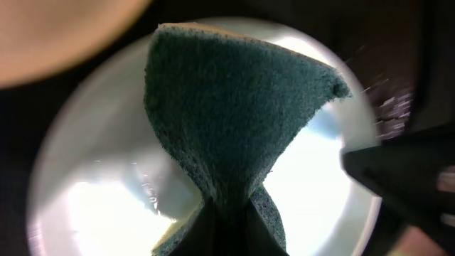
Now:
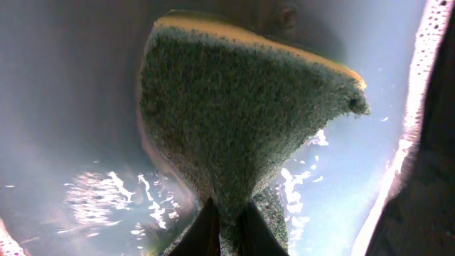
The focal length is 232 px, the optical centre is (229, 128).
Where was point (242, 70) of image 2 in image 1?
moved
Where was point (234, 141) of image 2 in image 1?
moved
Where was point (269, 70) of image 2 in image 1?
moved
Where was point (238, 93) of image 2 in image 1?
moved
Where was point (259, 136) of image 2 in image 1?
moved
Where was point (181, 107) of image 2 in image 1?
moved
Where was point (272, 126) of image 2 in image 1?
moved
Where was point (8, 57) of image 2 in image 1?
out of view
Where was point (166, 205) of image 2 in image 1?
out of view
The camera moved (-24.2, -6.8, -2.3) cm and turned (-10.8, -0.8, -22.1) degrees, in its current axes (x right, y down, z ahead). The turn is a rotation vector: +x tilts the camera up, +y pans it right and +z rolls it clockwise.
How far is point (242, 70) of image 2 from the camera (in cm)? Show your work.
Match in image 1: it moved, so can't triangulate
Depth by eye ≈ 7.2 cm
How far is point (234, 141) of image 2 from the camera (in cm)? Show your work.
Match in image 1: it moved, so can't triangulate
Depth by eye ≈ 7.7 cm
